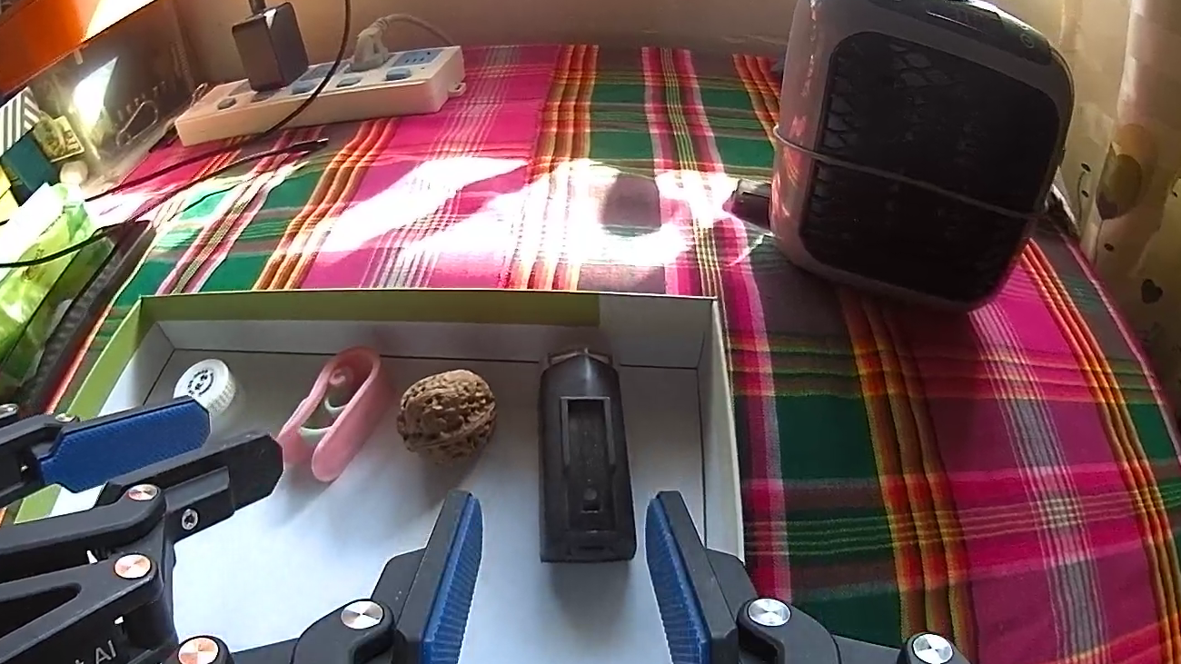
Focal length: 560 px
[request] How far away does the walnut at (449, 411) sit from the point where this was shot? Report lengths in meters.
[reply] approximately 0.163 m
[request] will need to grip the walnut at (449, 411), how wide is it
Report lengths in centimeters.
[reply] approximately 3.1 cm
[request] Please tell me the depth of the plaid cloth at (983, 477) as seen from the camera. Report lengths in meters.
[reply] approximately 0.161 m
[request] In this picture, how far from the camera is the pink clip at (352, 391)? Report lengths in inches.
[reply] approximately 7.3 in
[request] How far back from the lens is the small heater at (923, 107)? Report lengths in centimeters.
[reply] approximately 14.8 cm
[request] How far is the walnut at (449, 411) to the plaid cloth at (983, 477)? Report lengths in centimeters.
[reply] approximately 19.3 cm
